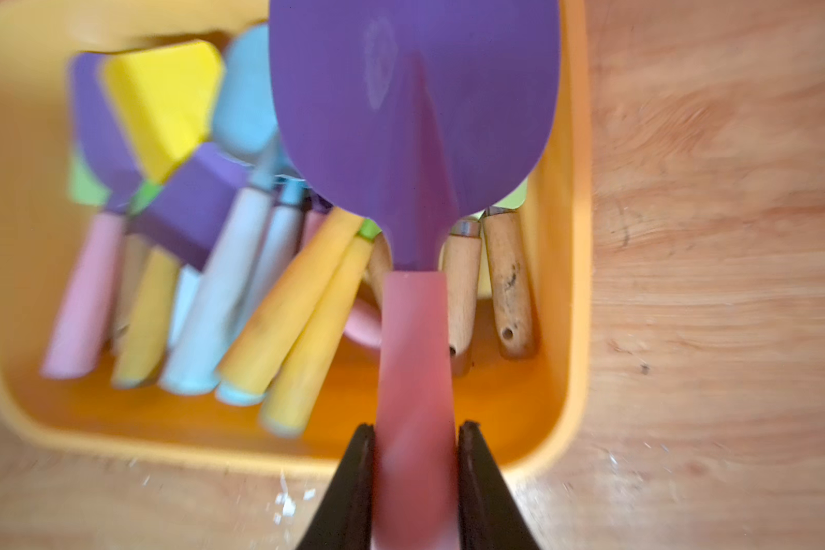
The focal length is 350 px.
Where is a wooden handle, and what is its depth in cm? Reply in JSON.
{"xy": [146, 337], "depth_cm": 23.8}
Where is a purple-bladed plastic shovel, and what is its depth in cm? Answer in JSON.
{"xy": [415, 33], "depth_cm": 9.6}
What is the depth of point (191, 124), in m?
0.225
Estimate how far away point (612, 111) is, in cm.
20.9
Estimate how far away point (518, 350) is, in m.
0.199
